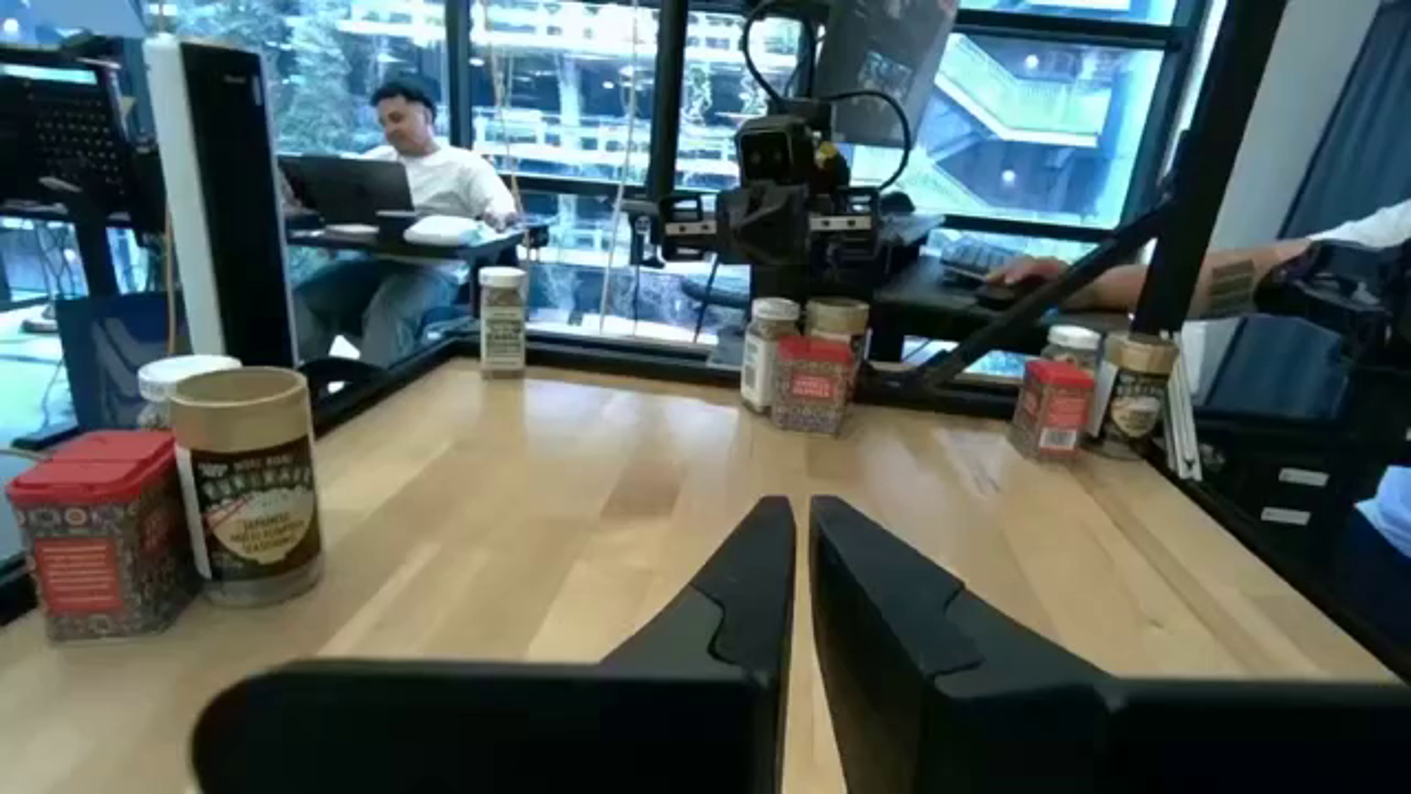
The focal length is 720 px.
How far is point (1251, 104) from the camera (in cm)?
60.4
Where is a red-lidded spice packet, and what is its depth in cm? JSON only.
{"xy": [1054, 398], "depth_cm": 61.9}
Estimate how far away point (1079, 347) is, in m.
0.665
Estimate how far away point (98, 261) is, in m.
2.354
